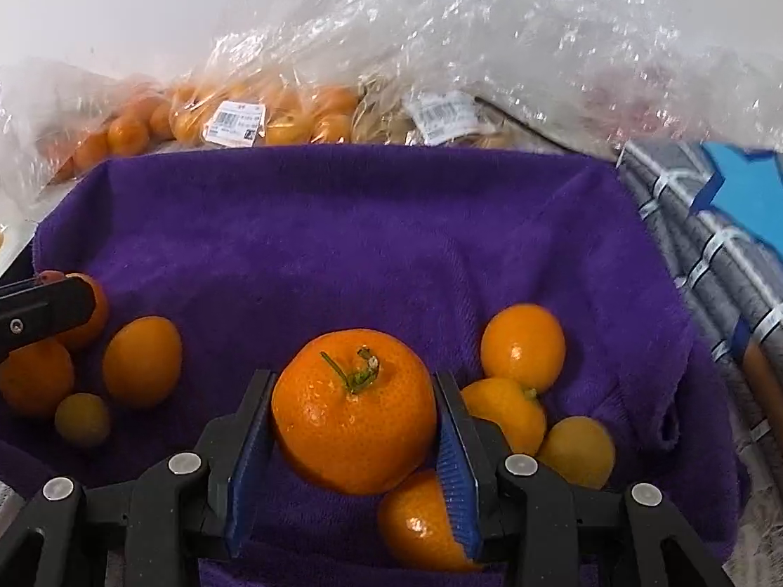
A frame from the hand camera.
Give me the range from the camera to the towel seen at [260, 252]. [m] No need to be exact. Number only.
0.23
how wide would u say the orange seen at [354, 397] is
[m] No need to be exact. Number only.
0.04
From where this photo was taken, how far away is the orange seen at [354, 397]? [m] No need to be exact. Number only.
0.09
